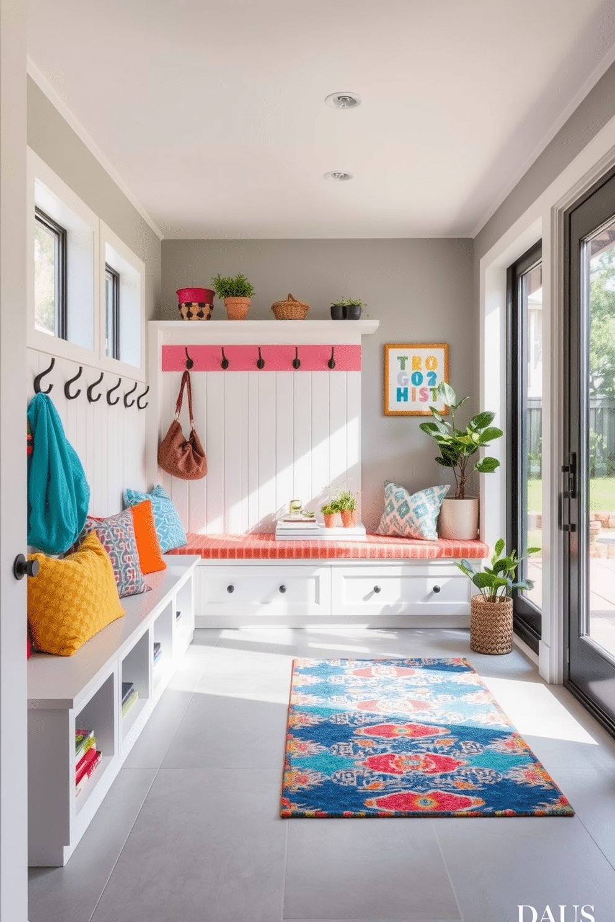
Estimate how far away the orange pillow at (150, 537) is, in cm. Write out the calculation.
Edge pixels: (138, 503), (156, 571)
Actual size ≈ 37.2 cm
Apparent size = √((156 − 138)² + (571 − 503)²) = 70 px
Focal length ≈ 710 px
Distance = focal length × actual size ÷ apparent size = 710 × 37.2 ÷ 70 = 377.3 cm
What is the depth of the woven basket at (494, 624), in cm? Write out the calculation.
Edge pixels: (482, 595), (482, 653)
Actual size ≈ 32.0 cm
Apparent size = 653 − 595 = 58 px
Distance = focal length × actual size ÷ apparent size = 710 × 32.0 ÷ 58 = 391.7 cm
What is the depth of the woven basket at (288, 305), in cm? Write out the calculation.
Edge pixels: (270, 307), (310, 307)
Actual size ≈ 25.9 cm
Apparent size = 310 − 270 = 40 px
Distance = focal length × actual size ÷ apparent size = 710 × 25.9 ÷ 40 = 459.7 cm
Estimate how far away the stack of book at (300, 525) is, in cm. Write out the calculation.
Edge pixels: (275, 529), (319, 525)
Actual size ≈ 28.6 cm
Apparent size = √((319 − 275)² + (529 − 525)²) = 44 px
Distance = focal length × actual size ÷ apparent size = 710 × 28.6 ÷ 44 = 461.5 cm
